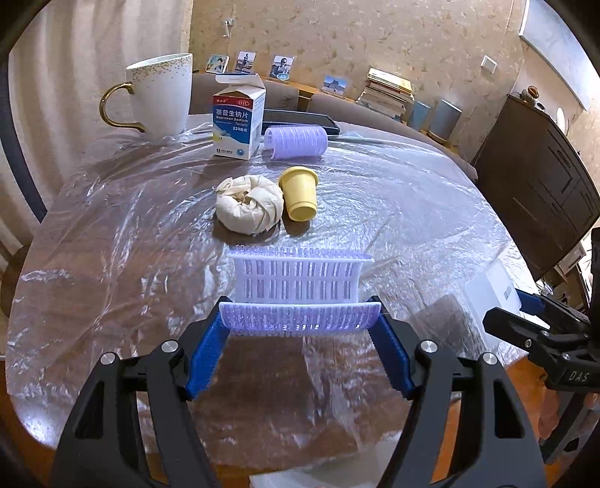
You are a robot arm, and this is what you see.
Input: What distance is point x=122, y=229 from the camera at? Answer in cm. Reply in plain English.
Output: Maybe 15.9 centimeters.
Input: Need the farther of point x=245, y=267 and point x=347, y=83 from the camera. Reply in plain English.
Output: Point x=347, y=83 is the farther one.
Input: Report the depth value at point x=269, y=383. Answer in cm. Reply in plain English.
Output: Close to 11.8 centimeters.
Input: What's the camera's distance to point x=153, y=319? Answer in cm. Reply in plain English.
Output: Around 12.5 centimeters.
Input: How much is the distance from point x=153, y=319 to point x=173, y=150? Answer in cm. Reply in plain English.
Output: Around 20.9 centimeters.
